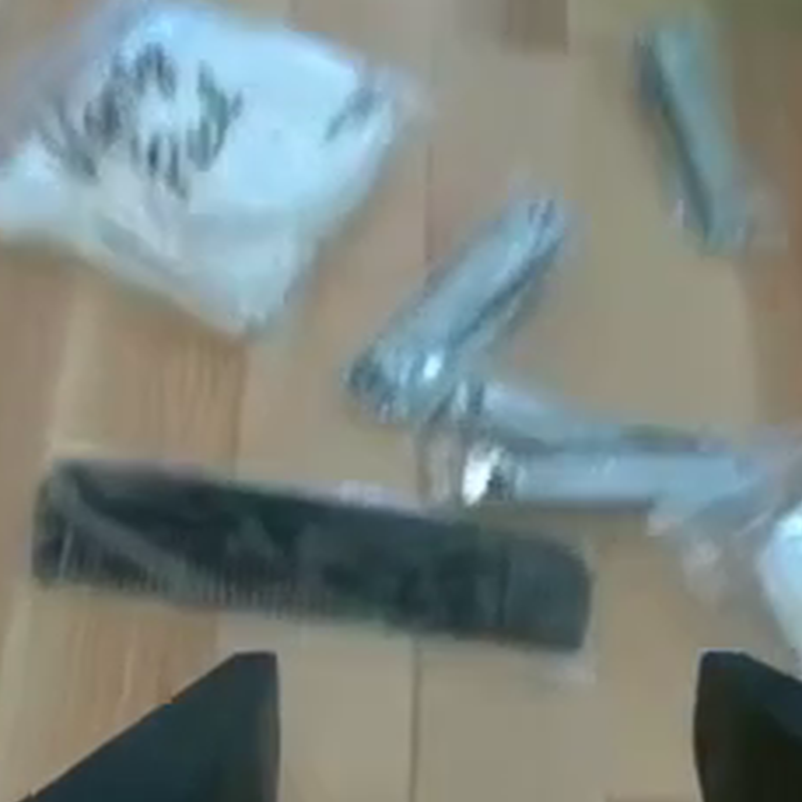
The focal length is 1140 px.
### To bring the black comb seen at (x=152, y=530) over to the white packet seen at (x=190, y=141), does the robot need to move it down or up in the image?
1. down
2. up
2

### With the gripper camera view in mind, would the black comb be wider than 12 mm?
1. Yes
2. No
1

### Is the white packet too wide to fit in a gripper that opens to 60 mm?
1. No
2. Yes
2

